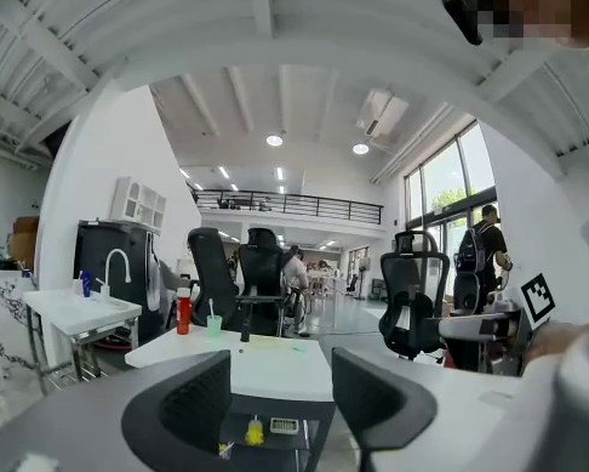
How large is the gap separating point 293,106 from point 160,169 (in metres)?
4.836

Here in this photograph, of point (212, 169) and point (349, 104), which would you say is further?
point (212, 169)

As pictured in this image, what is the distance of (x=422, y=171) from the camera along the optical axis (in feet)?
17.346

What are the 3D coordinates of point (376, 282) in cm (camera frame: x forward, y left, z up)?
(638.9, -307.6, -165.9)

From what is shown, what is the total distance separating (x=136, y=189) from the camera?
2241 mm

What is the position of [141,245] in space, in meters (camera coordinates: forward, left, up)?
(1.287, 1.311, -0.044)

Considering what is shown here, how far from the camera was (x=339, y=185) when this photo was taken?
23.416 ft

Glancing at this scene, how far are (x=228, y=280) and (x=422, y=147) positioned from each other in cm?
629.3

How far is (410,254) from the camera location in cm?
112.9

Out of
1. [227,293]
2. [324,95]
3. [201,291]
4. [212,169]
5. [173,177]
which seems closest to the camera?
[227,293]

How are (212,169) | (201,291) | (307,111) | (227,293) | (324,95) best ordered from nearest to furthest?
(227,293), (201,291), (324,95), (307,111), (212,169)

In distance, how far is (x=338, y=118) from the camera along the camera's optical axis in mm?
5785

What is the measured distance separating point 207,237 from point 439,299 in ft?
4.668

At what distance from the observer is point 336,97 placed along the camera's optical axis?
4988mm

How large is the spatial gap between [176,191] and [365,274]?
665.0 centimetres

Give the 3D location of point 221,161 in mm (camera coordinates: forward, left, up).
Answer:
(6872, 2867, 3010)

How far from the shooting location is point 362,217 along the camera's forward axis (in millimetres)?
7110

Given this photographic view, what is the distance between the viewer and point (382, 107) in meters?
4.394

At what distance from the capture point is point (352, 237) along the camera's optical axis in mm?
7161

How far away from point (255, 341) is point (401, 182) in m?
7.303

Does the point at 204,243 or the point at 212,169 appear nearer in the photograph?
the point at 204,243

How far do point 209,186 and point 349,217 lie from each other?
19.410ft

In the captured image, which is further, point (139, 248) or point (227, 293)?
point (139, 248)
